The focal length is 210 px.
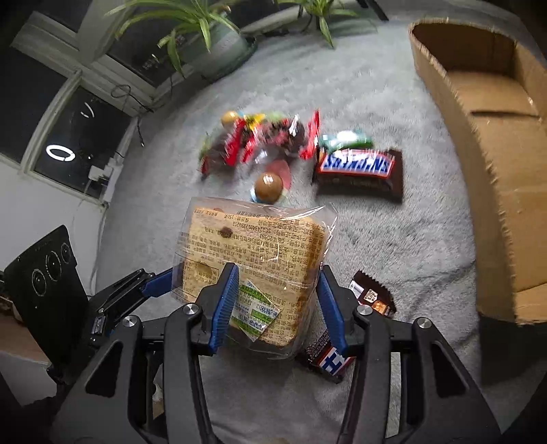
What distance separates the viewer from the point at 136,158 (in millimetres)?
494

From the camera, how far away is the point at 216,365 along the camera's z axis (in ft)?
0.58

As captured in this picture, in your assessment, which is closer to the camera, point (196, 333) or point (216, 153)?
point (196, 333)

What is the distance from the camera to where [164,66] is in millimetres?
527

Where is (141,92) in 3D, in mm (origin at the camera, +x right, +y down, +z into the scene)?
(-517, -482, 589)

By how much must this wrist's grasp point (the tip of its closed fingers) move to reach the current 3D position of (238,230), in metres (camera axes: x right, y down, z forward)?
(-0.025, -0.027, 0.006)

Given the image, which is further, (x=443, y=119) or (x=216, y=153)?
(x=216, y=153)

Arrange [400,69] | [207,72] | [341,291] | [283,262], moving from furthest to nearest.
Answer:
[207,72], [400,69], [283,262], [341,291]

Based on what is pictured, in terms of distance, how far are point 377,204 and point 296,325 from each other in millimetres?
109

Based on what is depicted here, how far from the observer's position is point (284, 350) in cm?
10.5

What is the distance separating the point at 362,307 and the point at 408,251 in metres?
0.08

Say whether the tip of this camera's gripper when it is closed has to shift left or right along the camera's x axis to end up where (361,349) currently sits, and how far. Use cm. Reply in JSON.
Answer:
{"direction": "right", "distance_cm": 3.0}

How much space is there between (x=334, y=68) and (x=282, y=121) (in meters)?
0.12

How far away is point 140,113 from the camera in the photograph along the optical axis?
65.1 cm

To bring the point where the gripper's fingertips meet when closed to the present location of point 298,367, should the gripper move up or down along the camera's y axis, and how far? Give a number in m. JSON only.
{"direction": "down", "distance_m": 0.089}

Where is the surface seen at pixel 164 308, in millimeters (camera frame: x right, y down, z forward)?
(-153, 129, 244)

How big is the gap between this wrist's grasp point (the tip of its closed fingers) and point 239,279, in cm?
2.4

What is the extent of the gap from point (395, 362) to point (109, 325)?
23.2cm

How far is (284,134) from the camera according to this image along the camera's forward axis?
18.7cm

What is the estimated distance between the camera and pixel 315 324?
148 mm

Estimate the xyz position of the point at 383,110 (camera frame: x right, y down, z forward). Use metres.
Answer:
(0.107, -0.104, 0.170)

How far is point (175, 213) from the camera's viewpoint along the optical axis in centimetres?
28.8

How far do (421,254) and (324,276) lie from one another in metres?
0.08

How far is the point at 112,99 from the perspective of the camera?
1.758ft

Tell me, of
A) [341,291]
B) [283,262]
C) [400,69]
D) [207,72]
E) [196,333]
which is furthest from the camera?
[207,72]

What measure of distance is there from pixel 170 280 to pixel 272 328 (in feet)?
0.34

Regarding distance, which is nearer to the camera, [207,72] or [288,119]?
[288,119]
